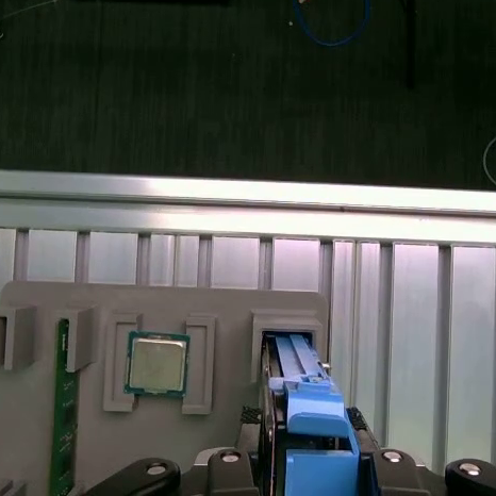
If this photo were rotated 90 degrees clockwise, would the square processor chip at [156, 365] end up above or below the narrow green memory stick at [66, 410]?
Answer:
Below.
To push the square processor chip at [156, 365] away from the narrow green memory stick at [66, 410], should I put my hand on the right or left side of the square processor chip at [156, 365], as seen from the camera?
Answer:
Left.
